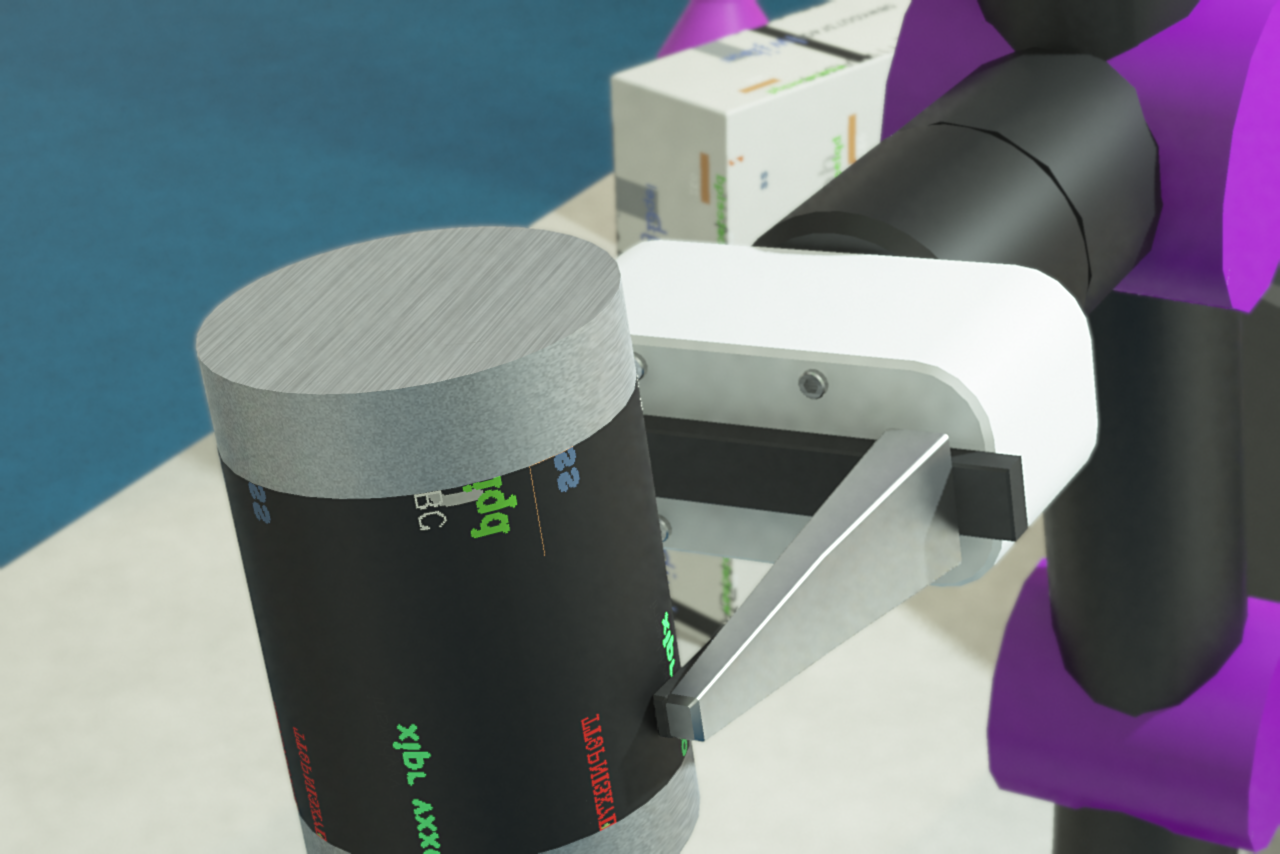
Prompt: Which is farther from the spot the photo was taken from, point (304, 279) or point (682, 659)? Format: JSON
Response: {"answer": "point (682, 659)"}

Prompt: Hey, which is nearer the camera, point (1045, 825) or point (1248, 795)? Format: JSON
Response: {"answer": "point (1248, 795)"}

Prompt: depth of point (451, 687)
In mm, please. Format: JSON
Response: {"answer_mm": 381}

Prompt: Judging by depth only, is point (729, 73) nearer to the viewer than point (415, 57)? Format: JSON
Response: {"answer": true}

